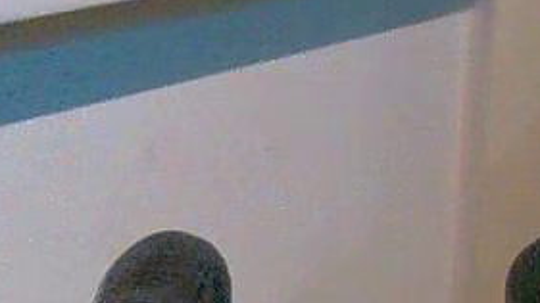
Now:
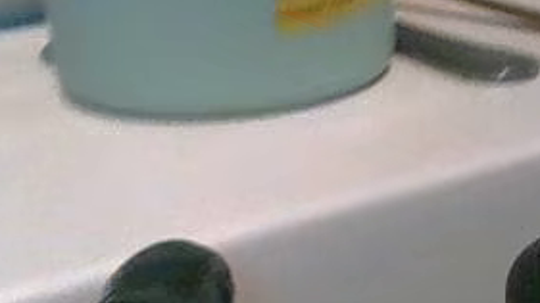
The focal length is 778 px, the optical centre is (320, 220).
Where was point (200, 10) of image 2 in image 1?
out of view
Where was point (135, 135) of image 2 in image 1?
out of view
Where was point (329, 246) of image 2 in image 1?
out of view
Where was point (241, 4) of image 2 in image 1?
out of view
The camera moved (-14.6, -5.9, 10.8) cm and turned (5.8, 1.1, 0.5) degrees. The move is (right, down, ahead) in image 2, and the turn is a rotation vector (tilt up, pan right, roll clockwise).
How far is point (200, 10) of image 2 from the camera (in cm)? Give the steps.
Match in image 1: out of view, so can't triangulate
Depth by eye ~ 15.1 cm
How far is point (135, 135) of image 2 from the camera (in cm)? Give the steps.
Match in image 1: out of view, so can't triangulate
Depth by eye ~ 15.8 cm
